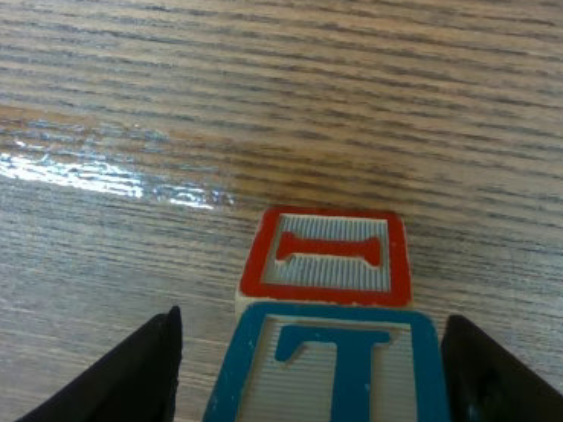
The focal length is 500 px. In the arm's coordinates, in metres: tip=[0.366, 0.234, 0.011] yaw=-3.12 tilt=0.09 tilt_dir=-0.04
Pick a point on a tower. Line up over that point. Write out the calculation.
Tower: pixel (325, 314)
Spot straight below the gripper: (319, 267)
Offset right in the image: about 0.003 m
Offset up in the image: about 0.017 m (as if seen from straight overhead; perspective puts the point's pixel below the landing spot)
Image right, in the arm's axes = (cos(yaw), sin(yaw)) = (cos(-3.12), sin(-3.12)) = (-1.000, -0.022)
Image up, in the arm's axes = (-sin(yaw), cos(yaw)) = (0.022, -1.000)
Move = offset right * image right + offset up * image up = 0.003 * (-1.000, -0.022) + 0.017 * (0.022, -1.000) = (-0.003, -0.017) m
Goal = tip + move = (0.366, 0.234) + (-0.003, -0.017) = (0.363, 0.217) m
Length of the move = sqrt((-0.003)^2 + (-0.017)^2) = 0.017 m
Lined up before the move (within 0.02 m)? 0.017 < 0.02, so yes
